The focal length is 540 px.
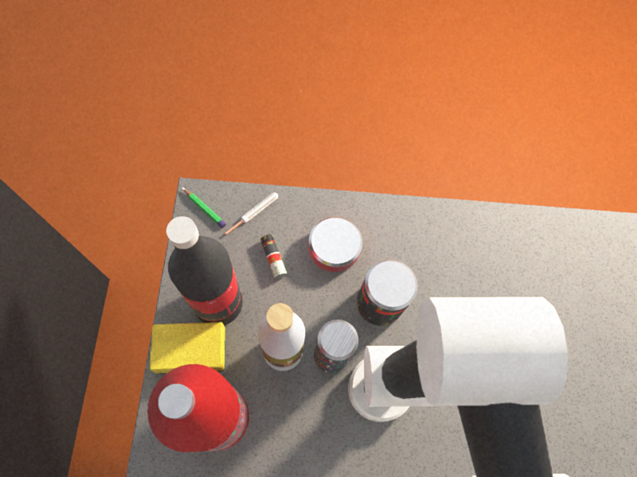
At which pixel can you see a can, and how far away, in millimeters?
(334,244), 841 millimeters

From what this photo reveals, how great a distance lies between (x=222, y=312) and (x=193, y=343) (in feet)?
0.22

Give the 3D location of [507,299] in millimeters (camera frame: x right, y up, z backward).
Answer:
(125, -40, -355)

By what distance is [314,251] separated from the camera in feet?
2.74

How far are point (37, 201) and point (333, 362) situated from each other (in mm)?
1335

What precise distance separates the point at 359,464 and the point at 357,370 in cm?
13.2

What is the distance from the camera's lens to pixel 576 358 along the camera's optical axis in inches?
32.63

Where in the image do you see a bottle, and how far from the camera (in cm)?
(282,337), 63.1 cm

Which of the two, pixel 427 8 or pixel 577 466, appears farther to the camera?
pixel 427 8

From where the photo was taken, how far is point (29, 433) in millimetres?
1166

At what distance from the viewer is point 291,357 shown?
69.8 centimetres

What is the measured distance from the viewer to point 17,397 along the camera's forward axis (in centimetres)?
110.1

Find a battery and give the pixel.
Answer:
(273, 256)

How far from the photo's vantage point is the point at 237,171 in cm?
172.5

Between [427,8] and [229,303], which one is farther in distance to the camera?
[427,8]

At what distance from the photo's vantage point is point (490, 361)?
0.32 m

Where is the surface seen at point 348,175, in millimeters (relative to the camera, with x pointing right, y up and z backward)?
(97, 205, -1738)

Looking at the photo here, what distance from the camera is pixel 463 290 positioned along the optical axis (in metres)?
0.86

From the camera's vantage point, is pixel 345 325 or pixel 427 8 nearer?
pixel 345 325

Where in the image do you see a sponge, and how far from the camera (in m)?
(187,346), 0.770 m

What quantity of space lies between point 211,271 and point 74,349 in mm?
919
